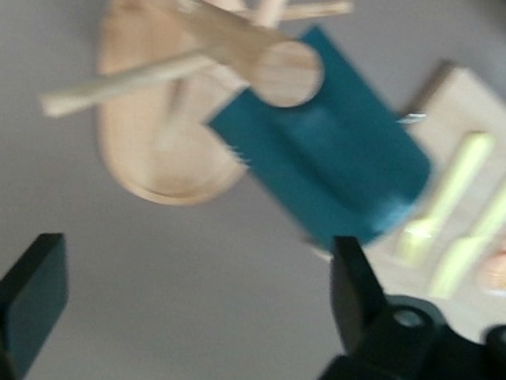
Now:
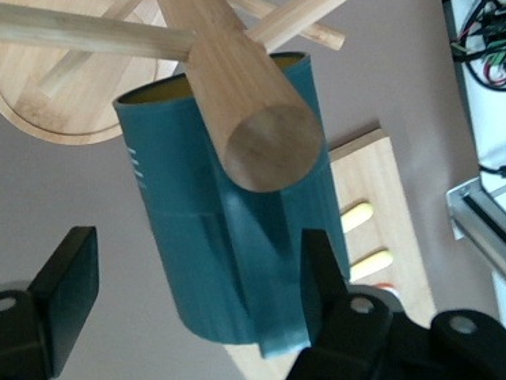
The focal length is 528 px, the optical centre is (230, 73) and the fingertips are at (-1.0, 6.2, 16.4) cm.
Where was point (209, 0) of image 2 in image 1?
[223, 19]
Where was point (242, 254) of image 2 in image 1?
[321, 165]
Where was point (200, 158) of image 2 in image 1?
[265, 119]
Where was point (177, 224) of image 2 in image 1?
[283, 180]
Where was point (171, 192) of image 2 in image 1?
[268, 157]
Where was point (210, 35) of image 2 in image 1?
[230, 37]
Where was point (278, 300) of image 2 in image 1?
[359, 183]
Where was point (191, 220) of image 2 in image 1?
[288, 170]
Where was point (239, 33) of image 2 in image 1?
[245, 25]
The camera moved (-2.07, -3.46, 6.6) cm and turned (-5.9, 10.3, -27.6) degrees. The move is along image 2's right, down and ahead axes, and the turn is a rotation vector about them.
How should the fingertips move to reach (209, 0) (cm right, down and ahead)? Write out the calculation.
Same point in image 1: (223, 19)
Lens distortion: small
With the camera's turn undone = (223, 19) rotated by (5.9, -10.3, 27.6) degrees = (170, -56)
Disparity in y = -56 − 0 = -56 px
Pixels from centre = -56 − 73 = -129 px
Depth = (focal length × move down − pixels from centre × move ahead) / disparity = (528 × (-3.46) − (-129) × 6.6) / (-56) = (-1826.88 − (-851.4)) / (-56) = -975.48 / (-56) = 17.4 cm
Right of the camera = (x − centre x) × depth / focal length = (209 − 230) × 17.4 / 528 = -0.7 cm
Down from the camera = (y − centre y) × depth / focal length = (0 − 73) × 17.4 / 528 = -2.4 cm
From the fingertips = (right, down, depth) − fingertips = (-0.7, -2.4, 17.4) − (-1.0, 6.2, 16.4) = (0.3, -8.6, 1.0) cm
Between the fingers? no
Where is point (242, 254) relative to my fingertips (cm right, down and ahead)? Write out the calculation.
Same point in image 1: (321, 165)
Lens distortion: small
With the camera's turn undone = (321, 165) rotated by (5.9, -10.3, 27.6) degrees = (189, 120)
Disparity in y = 120 − 254 = -134 px
Pixels from centre = 120 − 73 = 47 px
Depth = (focal length × move down − pixels from centre × move ahead) / disparity = (528 × (-3.46) − 47 × 6.6) / (-134) = (-1826.88 − 310.2) / (-134) = -2137.08 / (-134) = 15.9 cm
Right of the camera = (x − centre x) × depth / focal length = (242 − 230) × 15.9 / 528 = 0.4 cm
Down from the camera = (y − centre y) × depth / focal length = (254 − 73) × 15.9 / 528 = 5.5 cm
From the fingertips = (right, down, depth) − fingertips = (0.4, 5.5, 15.9) − (-1.0, 6.2, 16.4) = (1.4, -0.7, -0.5) cm
Between the fingers? yes
